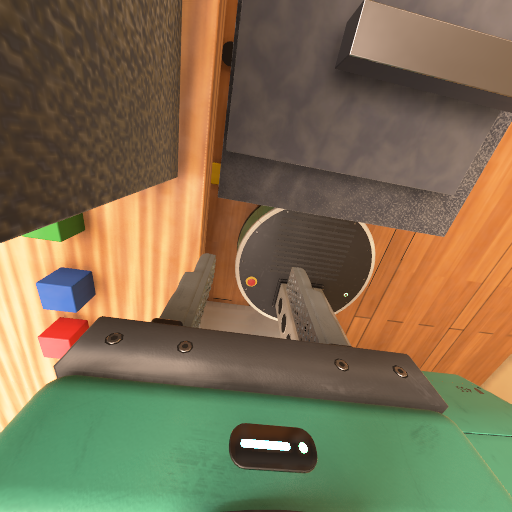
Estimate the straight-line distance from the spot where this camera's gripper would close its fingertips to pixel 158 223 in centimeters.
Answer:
20.1

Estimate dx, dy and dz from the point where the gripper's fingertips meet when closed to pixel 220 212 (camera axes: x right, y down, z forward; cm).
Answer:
(-16.9, -22.2, 89.2)

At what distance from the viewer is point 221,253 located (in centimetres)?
115.1

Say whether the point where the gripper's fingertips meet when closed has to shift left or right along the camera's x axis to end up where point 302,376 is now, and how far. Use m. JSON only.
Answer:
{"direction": "right", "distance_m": 0.017}

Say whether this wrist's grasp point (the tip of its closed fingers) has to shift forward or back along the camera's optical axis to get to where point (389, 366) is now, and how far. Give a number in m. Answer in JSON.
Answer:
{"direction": "back", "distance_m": 0.090}

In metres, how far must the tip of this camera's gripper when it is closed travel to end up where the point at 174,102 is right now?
0.202

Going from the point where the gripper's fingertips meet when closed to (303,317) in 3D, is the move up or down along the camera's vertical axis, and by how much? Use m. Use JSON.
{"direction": "down", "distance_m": 0.022}

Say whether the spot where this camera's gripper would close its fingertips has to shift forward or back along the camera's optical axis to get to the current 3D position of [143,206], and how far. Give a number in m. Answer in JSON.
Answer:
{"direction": "forward", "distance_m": 0.129}

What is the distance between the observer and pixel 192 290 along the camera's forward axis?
0.113 m

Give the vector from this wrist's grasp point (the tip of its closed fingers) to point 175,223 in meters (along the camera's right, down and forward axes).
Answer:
(-0.109, -0.057, 0.140)

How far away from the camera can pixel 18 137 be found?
80 millimetres

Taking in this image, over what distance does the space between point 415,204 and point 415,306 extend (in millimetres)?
1165

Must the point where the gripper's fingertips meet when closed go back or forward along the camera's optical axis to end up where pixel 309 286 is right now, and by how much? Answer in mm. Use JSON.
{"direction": "back", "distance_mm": 24}

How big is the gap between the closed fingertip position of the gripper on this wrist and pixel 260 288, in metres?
0.776

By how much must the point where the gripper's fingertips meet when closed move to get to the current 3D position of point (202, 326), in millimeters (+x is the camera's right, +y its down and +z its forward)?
(-264, 340, 929)

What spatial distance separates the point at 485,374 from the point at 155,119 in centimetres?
254.1

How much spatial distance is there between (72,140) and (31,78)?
2.6cm

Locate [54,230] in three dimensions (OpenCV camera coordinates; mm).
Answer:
(-237, -30, 258)

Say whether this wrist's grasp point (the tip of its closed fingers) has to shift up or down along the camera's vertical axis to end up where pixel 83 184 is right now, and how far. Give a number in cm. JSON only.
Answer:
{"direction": "up", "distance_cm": 5.0}

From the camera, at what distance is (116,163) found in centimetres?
14.3
